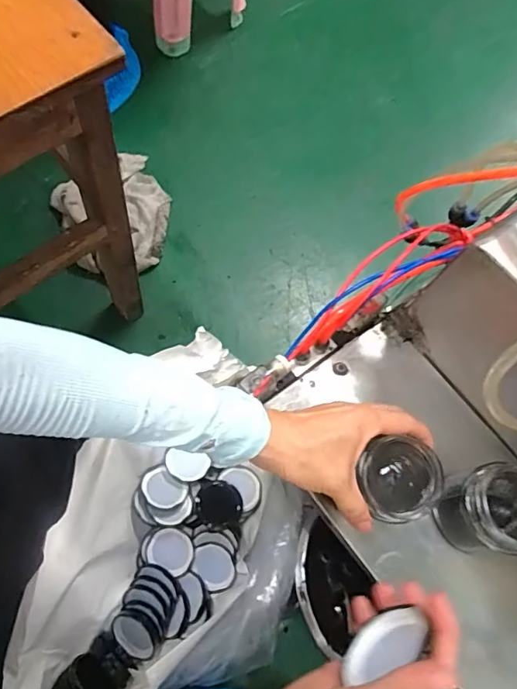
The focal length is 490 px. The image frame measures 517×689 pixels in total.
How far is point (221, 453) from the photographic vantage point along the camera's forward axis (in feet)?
1.094

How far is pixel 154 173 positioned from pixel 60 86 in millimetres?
557

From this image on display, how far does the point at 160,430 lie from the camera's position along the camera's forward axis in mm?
302

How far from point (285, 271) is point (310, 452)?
22.31 inches

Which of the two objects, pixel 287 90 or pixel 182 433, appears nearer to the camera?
pixel 182 433

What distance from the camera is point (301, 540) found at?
649mm

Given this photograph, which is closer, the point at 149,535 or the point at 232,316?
the point at 149,535

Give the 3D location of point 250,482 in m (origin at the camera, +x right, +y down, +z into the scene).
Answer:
(-0.014, 0.190, 0.664)

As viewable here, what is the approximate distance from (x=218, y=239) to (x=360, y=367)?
473 mm

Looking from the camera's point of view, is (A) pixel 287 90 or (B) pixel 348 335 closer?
(B) pixel 348 335

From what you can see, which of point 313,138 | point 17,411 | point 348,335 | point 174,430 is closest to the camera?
point 17,411

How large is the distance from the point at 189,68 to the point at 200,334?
2.256ft

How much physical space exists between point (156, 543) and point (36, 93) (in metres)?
0.526

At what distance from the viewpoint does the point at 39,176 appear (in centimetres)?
82.8

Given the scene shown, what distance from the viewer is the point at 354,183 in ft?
3.142

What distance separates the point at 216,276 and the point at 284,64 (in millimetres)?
493

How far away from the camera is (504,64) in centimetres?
104.7

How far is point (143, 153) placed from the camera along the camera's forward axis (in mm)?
907

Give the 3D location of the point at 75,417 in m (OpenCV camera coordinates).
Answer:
(-0.108, 0.043, 0.275)

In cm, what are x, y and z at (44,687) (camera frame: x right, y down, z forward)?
(-25.9, 41.6, 53.7)

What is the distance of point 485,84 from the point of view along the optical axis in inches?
40.22

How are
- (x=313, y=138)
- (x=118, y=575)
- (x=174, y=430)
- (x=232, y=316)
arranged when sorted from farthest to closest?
(x=313, y=138) > (x=232, y=316) > (x=118, y=575) > (x=174, y=430)

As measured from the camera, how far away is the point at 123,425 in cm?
29.2
